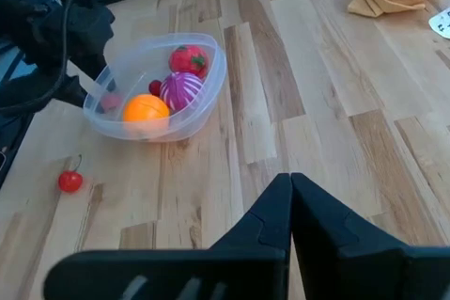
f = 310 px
(1) Suppose the right arm holds the container seen at (140, 67) and the left arm holds the orange seen at (147, 108), each across its width. Which arm has its fingers closer together, right arm or left arm? Answer in JSON.
Solution: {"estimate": "left arm"}
(2) Suppose a toss meant for the small cherry seen at (71, 179) hit the orange seen at (147, 108) instead. Did it go wide to the right or left of the target, as seen by the camera? Answer in JSON.
Solution: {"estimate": "right"}
(3) Rotating the picture 90 degrees counterclockwise, which would sit farther left, the red fruit seen at (188, 60) or the small cherry seen at (71, 179)? Answer in JSON.
Solution: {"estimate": "the red fruit"}
(4) If someone who confuses left with right were asked to point at the object on the left here, which would they point at, the orange seen at (147, 108) or the small cherry seen at (71, 179)? Answer in JSON.
Solution: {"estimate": "the orange"}
